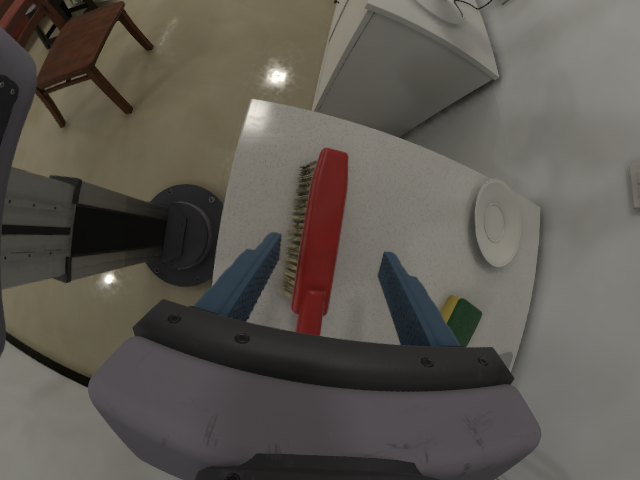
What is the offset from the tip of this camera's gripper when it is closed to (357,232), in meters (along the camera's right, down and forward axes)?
(0.036, -0.022, 0.091)

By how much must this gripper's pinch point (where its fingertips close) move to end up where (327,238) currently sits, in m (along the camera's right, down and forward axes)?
(-0.002, -0.014, 0.018)

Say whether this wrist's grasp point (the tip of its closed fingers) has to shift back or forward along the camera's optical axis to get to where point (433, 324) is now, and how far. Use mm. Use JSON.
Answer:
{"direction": "back", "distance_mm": 101}

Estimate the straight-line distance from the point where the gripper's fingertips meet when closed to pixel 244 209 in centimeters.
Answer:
12.0

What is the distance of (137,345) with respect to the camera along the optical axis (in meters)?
0.052

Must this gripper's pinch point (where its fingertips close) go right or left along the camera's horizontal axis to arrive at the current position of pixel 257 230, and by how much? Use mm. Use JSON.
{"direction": "left", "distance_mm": 79}

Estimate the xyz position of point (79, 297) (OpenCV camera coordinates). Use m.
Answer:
(-1.344, 0.321, 0.898)

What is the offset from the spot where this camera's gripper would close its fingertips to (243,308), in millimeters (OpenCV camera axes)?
(-47, 20, -93)

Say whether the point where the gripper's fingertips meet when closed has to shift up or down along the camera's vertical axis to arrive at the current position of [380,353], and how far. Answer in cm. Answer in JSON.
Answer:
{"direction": "down", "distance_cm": 2.3}

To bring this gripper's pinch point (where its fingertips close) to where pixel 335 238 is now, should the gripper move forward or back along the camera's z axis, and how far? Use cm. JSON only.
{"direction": "forward", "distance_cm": 2.1}

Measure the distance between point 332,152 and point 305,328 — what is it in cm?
16.6

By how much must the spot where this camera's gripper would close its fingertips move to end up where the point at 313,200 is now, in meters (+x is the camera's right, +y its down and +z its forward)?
(-0.015, -0.049, 0.017)

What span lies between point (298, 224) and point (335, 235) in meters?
0.050

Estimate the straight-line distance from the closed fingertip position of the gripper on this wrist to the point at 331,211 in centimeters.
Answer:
4.4

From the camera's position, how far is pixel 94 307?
92.7cm

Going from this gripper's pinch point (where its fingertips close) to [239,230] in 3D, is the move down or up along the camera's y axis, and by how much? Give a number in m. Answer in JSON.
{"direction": "up", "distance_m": 0.024}

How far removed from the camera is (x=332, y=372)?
6.1 cm

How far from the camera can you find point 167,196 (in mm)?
999

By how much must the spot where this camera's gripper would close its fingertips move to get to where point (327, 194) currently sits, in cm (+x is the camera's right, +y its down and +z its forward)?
(-0.2, -5.5, 1.9)

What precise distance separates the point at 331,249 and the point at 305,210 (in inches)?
2.11
